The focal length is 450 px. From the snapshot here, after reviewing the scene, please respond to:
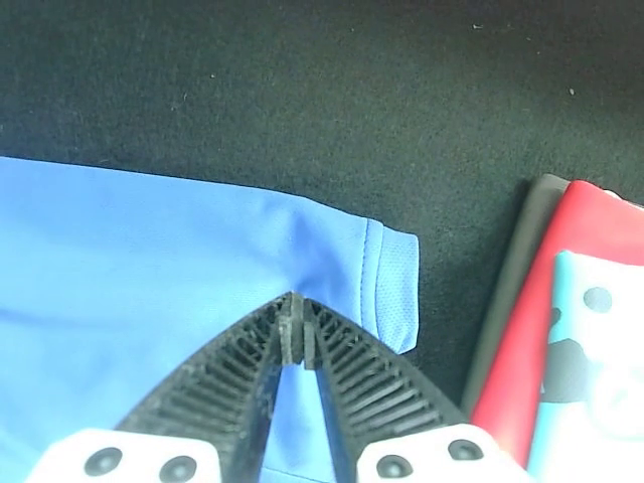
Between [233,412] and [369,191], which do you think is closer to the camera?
[233,412]

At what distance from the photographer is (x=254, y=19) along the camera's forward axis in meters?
0.21

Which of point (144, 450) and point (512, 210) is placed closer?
point (144, 450)

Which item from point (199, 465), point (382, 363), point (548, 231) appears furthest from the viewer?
point (548, 231)

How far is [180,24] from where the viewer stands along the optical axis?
20.8 centimetres

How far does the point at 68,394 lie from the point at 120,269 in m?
0.06

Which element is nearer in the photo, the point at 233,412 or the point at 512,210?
the point at 233,412

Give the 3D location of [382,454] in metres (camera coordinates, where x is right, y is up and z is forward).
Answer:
(0.009, -0.035, 0.075)

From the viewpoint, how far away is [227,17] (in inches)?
8.22

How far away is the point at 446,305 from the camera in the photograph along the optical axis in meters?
0.22

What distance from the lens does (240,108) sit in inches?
8.29

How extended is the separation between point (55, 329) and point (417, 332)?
16.3cm

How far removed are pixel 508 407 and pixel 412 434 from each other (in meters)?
0.10

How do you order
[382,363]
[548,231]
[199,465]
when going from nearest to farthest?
[199,465] → [382,363] → [548,231]

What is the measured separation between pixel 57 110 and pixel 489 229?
8.16 inches

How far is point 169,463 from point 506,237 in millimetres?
189

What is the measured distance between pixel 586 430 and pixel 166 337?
170 millimetres

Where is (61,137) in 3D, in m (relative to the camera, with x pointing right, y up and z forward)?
(-0.121, 0.047, 0.205)

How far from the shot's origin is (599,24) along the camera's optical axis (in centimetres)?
22.1

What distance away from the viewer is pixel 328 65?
213 mm

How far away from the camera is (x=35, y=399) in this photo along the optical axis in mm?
203

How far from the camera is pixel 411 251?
209mm

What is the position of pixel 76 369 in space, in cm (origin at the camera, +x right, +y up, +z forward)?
(-11.4, -5.7, 20.4)
